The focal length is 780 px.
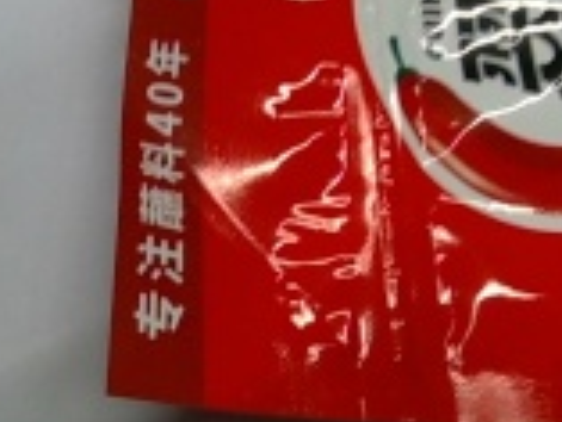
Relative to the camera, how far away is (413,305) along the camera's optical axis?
12.7 centimetres

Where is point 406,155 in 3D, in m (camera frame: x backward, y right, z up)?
(-0.139, 0.021, 0.010)

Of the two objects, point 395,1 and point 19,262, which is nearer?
point 19,262

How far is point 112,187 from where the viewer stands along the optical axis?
137mm

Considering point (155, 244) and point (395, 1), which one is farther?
point (395, 1)

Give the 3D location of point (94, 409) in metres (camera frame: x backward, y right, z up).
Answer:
(-0.117, -0.029, -0.031)

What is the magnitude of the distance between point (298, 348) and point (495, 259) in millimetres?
38

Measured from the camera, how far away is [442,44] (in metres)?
0.151

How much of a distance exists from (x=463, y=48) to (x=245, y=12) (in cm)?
4.2

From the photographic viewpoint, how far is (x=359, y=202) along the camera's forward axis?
133 mm

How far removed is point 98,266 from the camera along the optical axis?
5.07 inches

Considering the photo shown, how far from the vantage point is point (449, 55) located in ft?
0.494

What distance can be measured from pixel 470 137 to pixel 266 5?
0.146 feet

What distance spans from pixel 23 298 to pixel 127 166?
28 millimetres

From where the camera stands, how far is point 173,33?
0.451 ft

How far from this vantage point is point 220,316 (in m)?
0.119

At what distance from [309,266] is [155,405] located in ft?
0.107

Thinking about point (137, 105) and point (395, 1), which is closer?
point (137, 105)

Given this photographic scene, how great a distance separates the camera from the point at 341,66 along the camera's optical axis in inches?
5.70

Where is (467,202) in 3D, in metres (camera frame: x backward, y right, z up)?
(-0.138, 0.031, 0.002)
